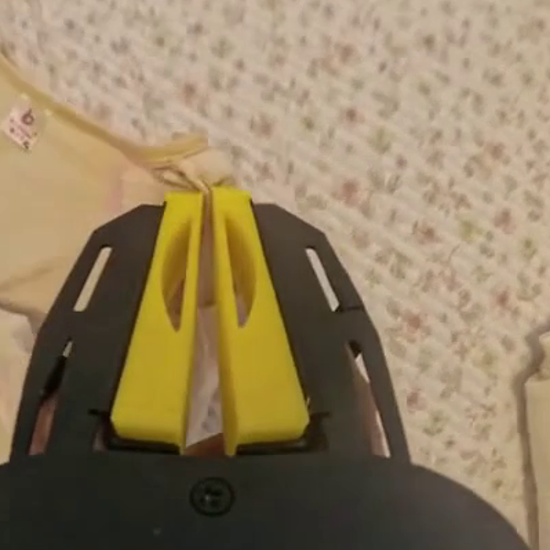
[request] how far is the spot at 127,429 from the spot at 320,42 in real life
Answer in inches. Return JSON.
[reply] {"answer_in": 10.2}
[request] Estimate how far from the lens the spot at 228,124 is. Answer in inches. Return JSON.
[reply] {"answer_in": 9.3}
[request] the depth at the spot at 135,94? Answer in inches. Return JSON.
[reply] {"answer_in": 9.2}
[request] Work out which of the spot at 127,429 and the spot at 262,145 is closer to the camera. Return JSON.
[reply] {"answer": "spot at 127,429"}
[request] Distance of the spot at 175,110 from the lens? Answer in inches. Return JSON.
[reply] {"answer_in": 9.2}
